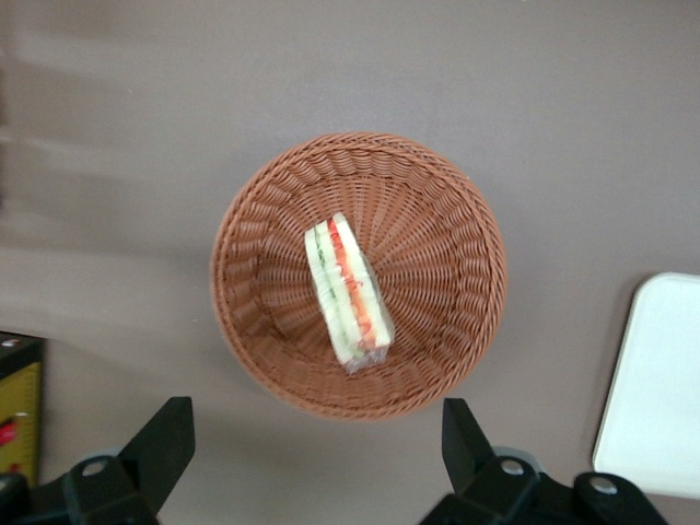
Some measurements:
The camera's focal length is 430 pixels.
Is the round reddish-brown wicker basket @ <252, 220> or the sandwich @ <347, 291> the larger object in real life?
The round reddish-brown wicker basket.

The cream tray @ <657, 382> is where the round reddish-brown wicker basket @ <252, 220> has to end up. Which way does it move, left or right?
Right.

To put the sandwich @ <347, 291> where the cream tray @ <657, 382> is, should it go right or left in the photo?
Right.

